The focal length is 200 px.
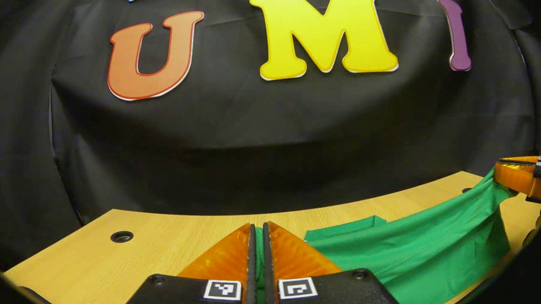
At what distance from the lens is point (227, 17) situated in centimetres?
35.5

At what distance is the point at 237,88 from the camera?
1.237ft

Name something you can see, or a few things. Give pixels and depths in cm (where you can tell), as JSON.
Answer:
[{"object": "wooden counter", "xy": [161, 247], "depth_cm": 27.1}, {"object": "green shirt", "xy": [421, 256]}]

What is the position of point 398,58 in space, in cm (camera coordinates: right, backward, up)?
(31.1, -33.6, 24.5)

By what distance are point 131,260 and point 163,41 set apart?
21.78 inches

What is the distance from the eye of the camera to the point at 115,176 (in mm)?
399

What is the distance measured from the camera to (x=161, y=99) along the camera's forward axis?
373 millimetres

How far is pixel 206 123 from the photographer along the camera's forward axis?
1.262 feet

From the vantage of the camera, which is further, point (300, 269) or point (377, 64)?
point (377, 64)

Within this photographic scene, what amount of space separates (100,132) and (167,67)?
282mm

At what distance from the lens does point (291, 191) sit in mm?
414

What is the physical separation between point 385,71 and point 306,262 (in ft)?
1.47

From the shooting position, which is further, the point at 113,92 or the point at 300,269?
the point at 113,92

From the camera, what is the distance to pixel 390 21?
30.5 centimetres

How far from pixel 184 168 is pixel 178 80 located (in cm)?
22.7

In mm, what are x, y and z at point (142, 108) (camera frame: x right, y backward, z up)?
(-302, -373, 111)

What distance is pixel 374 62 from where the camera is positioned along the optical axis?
1.126 ft
